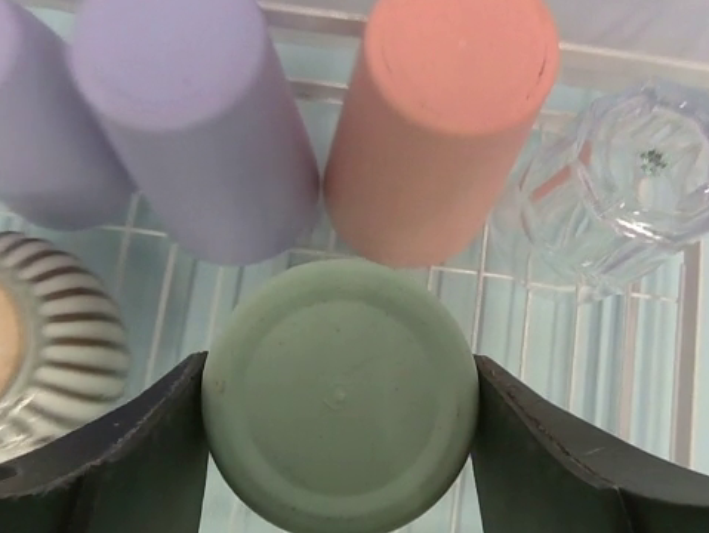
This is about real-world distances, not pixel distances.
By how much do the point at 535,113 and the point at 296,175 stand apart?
106 mm

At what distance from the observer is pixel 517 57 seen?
179 millimetres

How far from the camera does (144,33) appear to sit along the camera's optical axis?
178mm

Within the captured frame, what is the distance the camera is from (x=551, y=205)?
0.24 meters

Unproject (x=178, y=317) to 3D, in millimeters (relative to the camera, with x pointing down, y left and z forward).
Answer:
(29, 99, 321)

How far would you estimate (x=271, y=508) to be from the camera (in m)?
0.12

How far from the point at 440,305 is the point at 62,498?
0.269 feet

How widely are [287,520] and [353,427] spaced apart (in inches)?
0.92

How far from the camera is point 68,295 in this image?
0.22 metres

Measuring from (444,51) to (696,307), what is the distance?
0.20 meters

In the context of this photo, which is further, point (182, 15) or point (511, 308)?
point (511, 308)

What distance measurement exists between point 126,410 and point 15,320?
0.438 ft

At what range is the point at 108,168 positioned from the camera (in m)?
0.26

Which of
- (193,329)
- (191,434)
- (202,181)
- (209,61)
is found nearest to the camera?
(191,434)

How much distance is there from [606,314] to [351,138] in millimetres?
203

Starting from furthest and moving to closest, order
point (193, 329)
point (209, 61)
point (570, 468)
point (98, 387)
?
point (193, 329), point (98, 387), point (209, 61), point (570, 468)

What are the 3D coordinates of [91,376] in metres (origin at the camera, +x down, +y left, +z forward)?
(0.043, 0.103, 0.222)

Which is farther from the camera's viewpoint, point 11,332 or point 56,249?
point 56,249

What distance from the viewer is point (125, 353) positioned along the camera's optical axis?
253mm

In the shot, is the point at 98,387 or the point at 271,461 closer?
the point at 271,461

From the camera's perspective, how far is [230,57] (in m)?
0.18

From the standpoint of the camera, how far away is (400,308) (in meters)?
0.12

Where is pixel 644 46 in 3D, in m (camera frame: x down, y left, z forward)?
(-0.137, -0.182, 0.371)
